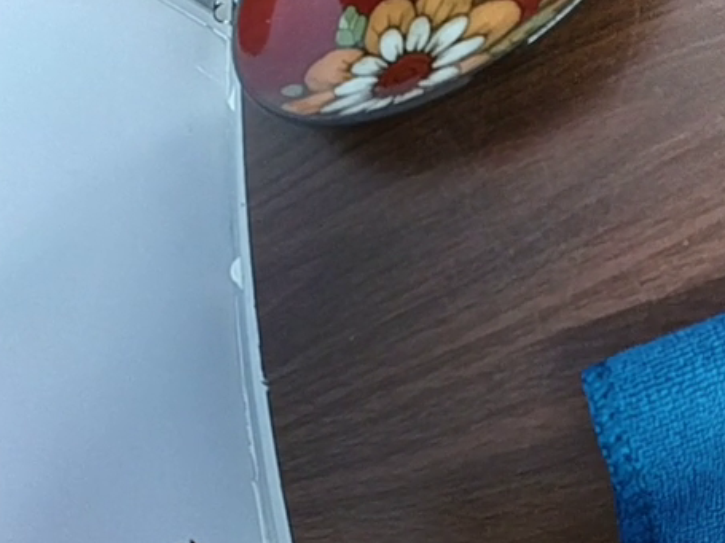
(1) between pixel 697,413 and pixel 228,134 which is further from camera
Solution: pixel 228,134
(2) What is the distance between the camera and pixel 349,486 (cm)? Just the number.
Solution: 13.9
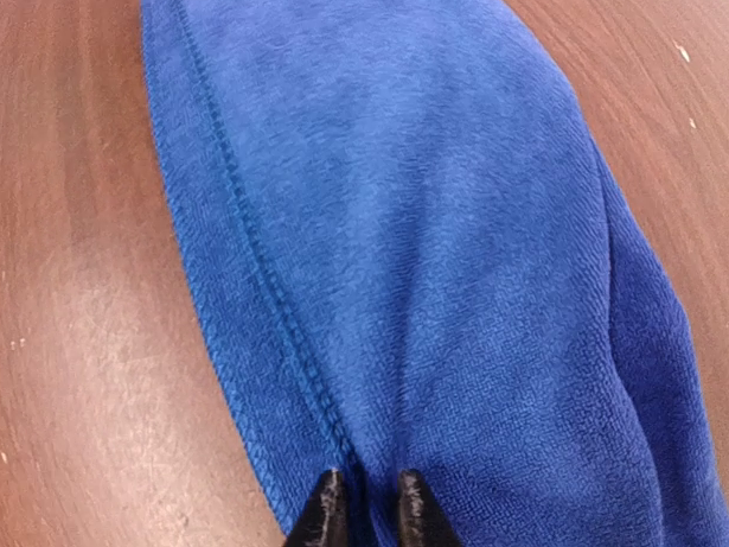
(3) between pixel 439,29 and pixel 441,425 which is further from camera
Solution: pixel 439,29
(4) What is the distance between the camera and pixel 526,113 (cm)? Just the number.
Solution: 12.7
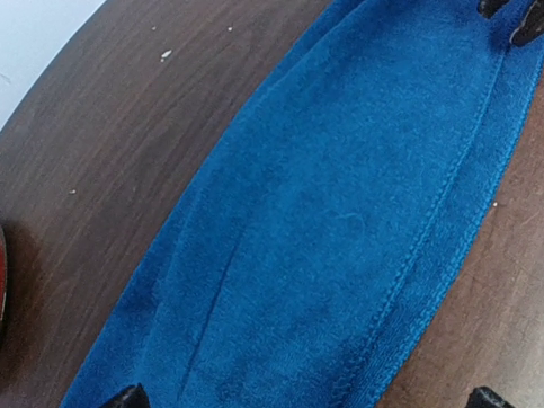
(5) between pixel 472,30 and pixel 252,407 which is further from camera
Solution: pixel 472,30
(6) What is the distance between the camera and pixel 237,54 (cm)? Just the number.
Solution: 25.2
